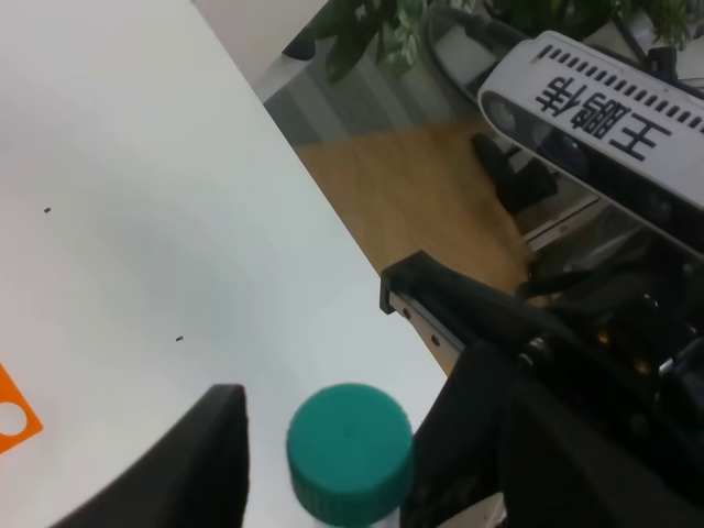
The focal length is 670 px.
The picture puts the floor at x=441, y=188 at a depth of 115.9 in.
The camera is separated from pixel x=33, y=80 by 19.7 in.
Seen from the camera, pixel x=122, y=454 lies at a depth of 15.7 in.
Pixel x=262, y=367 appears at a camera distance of 20.7 in.
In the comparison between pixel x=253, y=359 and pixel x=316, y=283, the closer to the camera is pixel x=253, y=359.
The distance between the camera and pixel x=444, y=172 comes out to 121.9 in.
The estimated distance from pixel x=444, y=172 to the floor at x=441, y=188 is 7.2 in.
